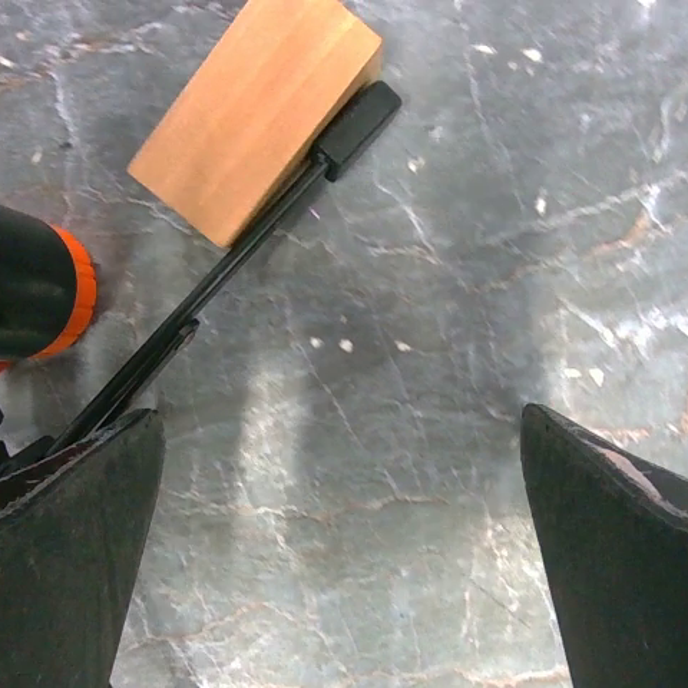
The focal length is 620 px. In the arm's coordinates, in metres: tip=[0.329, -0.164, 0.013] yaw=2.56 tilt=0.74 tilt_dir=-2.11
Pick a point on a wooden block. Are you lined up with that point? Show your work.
Wooden block: pixel (293, 60)
Where the gripper would land, going straight down: (339, 418)
Offset right in the picture ≈ -0.006 m
Offset up in the picture ≈ 0.077 m
Picture right, in the arm's axes = (cos(yaw), sin(yaw)) = (cos(2.56), sin(2.56)) = (-0.836, 0.549)
Picture up, in the arm's axes = (-sin(yaw), cos(yaw)) = (-0.549, -0.836)
Move = offset right * picture right + offset up * picture up = -0.006 * (-0.836, 0.549) + 0.077 * (-0.549, -0.836) = (-0.037, -0.068) m
Goal = tip + move = (0.329, -0.164) + (-0.037, -0.068) = (0.292, -0.232) m
Distance to move = sqrt((-0.037)^2 + (-0.068)^2) = 0.077 m
Lined up (within 0.02 m)? 0.077 >= 0.02, so no
